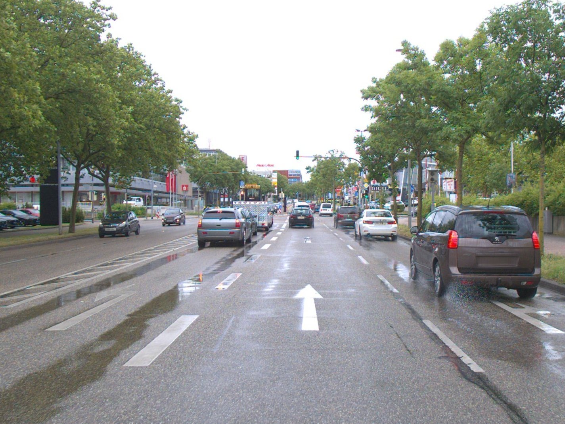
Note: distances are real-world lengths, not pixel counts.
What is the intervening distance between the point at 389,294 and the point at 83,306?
5.24 metres

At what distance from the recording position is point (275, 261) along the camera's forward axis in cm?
1833

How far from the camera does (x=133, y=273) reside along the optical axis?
15315 millimetres

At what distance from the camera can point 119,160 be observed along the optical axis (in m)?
47.2

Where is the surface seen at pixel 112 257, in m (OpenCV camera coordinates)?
(-5.31, 1.36, 20.44)

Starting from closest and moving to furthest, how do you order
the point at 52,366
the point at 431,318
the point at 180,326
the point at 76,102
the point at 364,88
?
the point at 52,366
the point at 180,326
the point at 431,318
the point at 364,88
the point at 76,102

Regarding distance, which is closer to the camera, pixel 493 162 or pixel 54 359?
pixel 54 359

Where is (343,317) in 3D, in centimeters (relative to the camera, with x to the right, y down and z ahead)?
(87, 143, 905)

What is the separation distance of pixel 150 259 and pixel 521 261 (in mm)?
12223

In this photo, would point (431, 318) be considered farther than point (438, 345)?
Yes

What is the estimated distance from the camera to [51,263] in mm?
19218

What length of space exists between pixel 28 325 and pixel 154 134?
3360 centimetres

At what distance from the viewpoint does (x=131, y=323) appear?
8.69 m

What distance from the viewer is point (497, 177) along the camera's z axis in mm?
65936

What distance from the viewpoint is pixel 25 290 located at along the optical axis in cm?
1259

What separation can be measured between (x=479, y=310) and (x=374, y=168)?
4133 cm

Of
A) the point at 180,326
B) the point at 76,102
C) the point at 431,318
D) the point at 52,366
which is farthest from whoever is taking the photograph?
the point at 76,102

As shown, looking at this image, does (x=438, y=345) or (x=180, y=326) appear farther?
(x=180, y=326)

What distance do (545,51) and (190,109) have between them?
28.3 m

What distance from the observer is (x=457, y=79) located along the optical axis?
930 inches

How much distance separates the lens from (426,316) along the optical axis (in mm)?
9230

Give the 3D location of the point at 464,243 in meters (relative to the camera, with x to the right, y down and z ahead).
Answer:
(3.06, 0.50, 10.59)

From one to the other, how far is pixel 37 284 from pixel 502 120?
39.0ft
